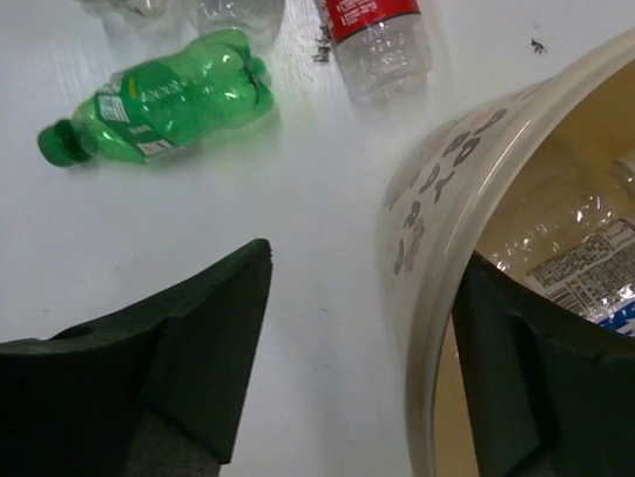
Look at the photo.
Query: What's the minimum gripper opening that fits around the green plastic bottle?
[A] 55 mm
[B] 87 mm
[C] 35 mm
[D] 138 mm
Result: A
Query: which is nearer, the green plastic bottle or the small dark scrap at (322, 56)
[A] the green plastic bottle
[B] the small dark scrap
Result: A
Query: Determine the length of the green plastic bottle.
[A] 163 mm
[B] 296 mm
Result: A
